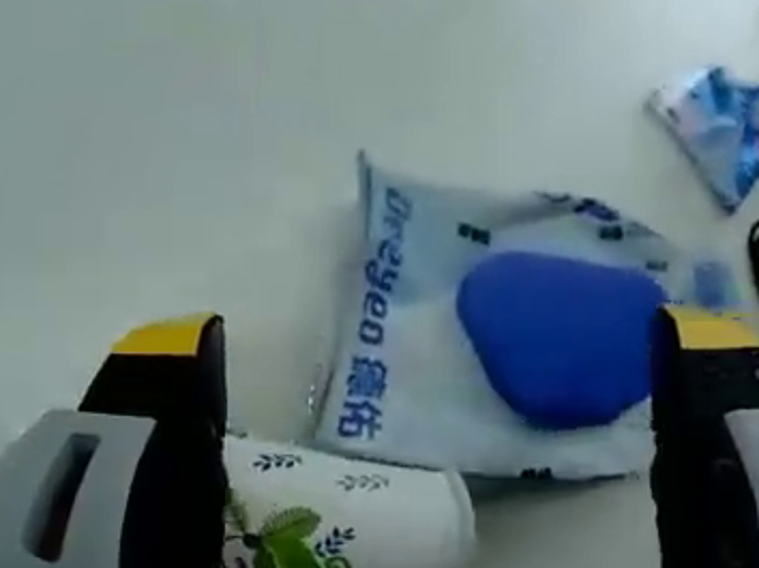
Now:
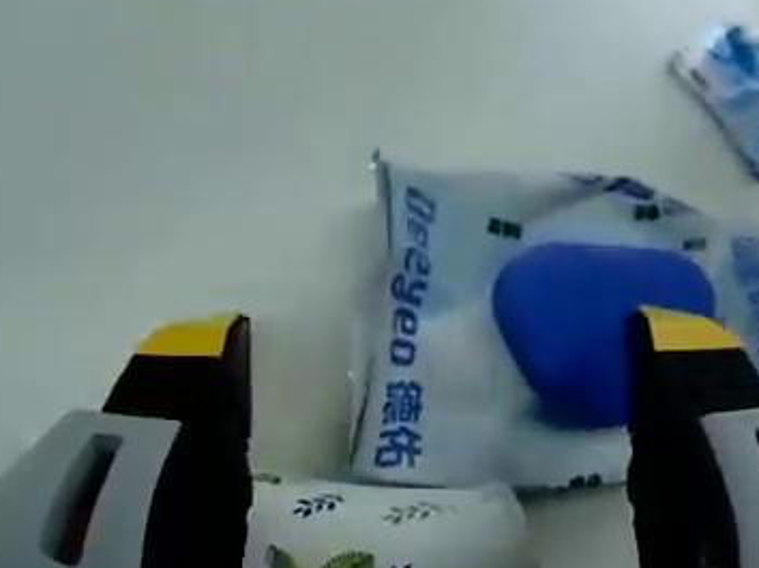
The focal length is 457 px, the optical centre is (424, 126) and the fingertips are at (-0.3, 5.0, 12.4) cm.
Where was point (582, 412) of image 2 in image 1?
[538, 409]
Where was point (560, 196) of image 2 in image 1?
[528, 210]
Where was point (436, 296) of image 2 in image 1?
[405, 287]
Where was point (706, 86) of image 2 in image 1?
[679, 123]
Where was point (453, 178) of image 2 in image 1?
[430, 185]
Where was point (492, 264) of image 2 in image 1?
[459, 266]
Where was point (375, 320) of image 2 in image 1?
[347, 302]
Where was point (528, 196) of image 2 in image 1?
[498, 207]
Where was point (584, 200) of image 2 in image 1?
[551, 216]
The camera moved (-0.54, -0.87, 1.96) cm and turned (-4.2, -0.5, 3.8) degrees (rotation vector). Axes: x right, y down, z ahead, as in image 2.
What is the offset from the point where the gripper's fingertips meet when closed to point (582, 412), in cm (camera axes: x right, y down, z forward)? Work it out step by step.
In image 1: (538, 409)
Lens distortion: too large to triangulate
Depth by eye: about 13.1 cm
Right of the camera: about 5.6 cm
Down from the camera: about 10.1 cm
From the fingertips = (right, down, depth) - fingertips = (5.6, 10.1, 13.1) - (-0.3, 5.0, 12.4) = (5.9, 5.1, 0.7) cm
Would closing now pinch that exact spot? no
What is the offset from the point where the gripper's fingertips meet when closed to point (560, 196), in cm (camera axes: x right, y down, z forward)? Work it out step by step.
In image 1: (528, 210)
Lens distortion: small
Corrected for the turn = (528, 210) rotated by (4.2, 0.5, -3.8) degrees = (535, 169)
Disparity in y = 169 - 196 = -27 px
Pixels from centre = 169 - 126 = 43 px
Depth = (focal length * move down - pixels from centre * move ahead) / disparity = (457 * (-0.87) - 43 * 1.96) / (-27) = (-397.59 - 84.28) / (-27) = -481.87 / (-27) = 17.8 cm
Right of the camera: about 5.6 cm
Down from the camera: about 2.8 cm
From the fingertips = (right, down, depth) - fingertips = (5.6, 2.8, 17.8) - (-0.3, 5.0, 12.4) = (5.9, -2.2, 5.4) cm
Would closing now pinch that exact spot? no
